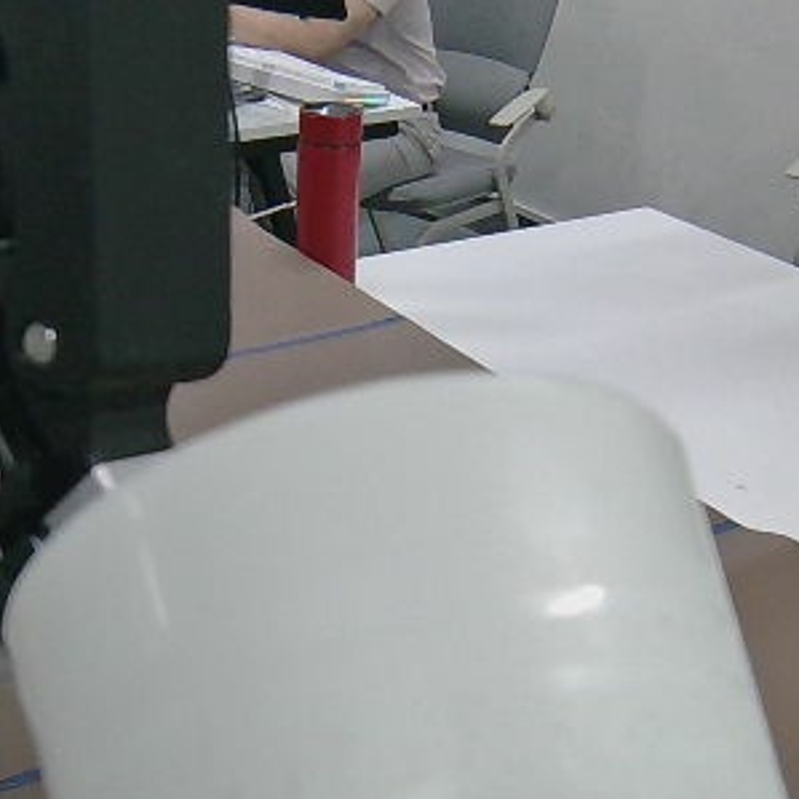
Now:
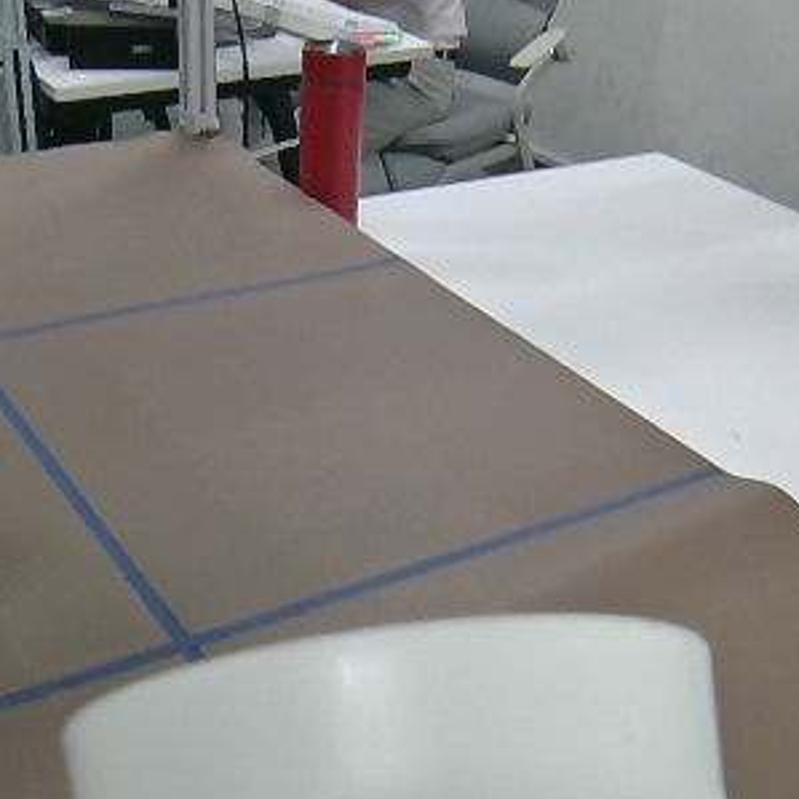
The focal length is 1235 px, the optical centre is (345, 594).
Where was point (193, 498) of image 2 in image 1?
hidden
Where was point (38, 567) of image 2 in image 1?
out of view
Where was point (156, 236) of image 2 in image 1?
hidden
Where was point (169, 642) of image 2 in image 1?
out of view
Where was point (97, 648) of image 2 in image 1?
out of view
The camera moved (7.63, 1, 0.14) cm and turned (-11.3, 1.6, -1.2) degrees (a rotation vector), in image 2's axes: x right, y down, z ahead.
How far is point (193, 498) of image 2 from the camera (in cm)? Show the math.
Same point in image 1: hidden, so can't triangulate
Depth: about 63.5 cm
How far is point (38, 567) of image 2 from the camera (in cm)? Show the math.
Same point in image 1: out of view, so can't triangulate
Depth: about 59.4 cm
